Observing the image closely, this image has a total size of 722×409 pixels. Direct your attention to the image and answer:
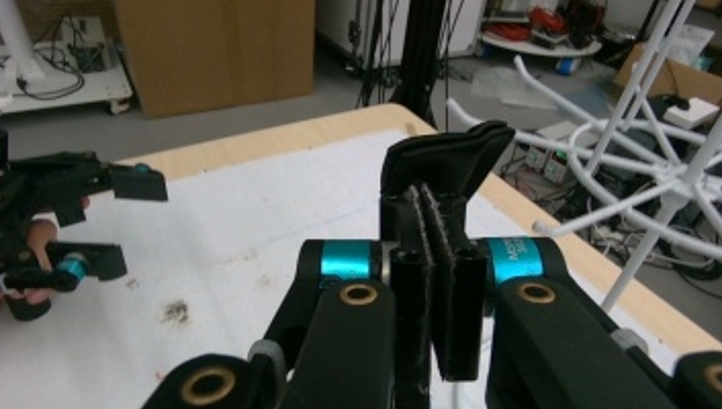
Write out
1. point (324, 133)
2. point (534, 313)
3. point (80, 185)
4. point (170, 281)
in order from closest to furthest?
point (534, 313) < point (80, 185) < point (170, 281) < point (324, 133)

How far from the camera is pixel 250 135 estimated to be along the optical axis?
0.60 m

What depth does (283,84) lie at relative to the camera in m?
2.07

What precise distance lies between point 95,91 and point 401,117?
1.65 meters

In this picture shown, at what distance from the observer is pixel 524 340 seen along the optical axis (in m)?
0.06

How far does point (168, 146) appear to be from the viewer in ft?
5.69

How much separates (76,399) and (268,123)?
1717 mm

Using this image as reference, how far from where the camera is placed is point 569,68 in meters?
2.71

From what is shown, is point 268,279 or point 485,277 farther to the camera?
point 268,279

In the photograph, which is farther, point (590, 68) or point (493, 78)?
point (590, 68)

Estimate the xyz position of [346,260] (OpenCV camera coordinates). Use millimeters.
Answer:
(-3, 11, 87)

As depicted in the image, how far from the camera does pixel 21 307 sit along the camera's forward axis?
33.0 cm

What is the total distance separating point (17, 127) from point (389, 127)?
5.715ft

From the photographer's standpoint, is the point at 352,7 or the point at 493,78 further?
the point at 493,78

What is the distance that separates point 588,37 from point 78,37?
2.84 meters

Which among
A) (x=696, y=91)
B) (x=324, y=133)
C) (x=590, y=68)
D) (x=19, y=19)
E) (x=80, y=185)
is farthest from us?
(x=590, y=68)

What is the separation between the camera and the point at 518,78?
2499 millimetres

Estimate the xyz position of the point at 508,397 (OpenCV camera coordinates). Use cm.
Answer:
(2.4, 3.1, 7.1)

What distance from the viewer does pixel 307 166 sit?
52.8 centimetres

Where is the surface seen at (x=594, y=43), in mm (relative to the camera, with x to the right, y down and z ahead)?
(1501, -1033, 2810)

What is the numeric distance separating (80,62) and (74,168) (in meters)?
1.95

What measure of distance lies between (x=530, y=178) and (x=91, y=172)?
5.704 feet

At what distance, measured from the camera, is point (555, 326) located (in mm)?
61
